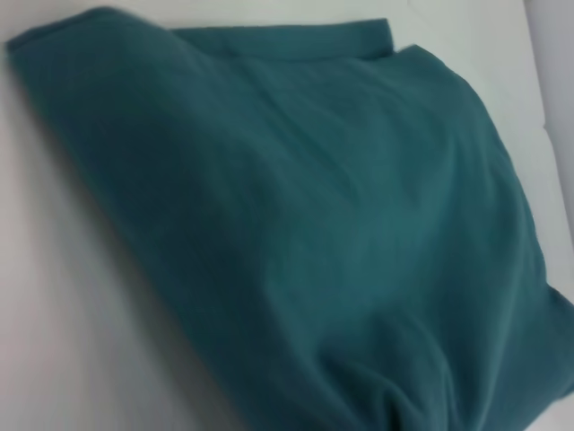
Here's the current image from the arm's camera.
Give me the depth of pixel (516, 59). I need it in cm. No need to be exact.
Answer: ~65 centimetres
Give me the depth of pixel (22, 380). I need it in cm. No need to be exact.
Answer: ~15 centimetres
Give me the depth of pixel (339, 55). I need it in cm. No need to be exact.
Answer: ~33 centimetres
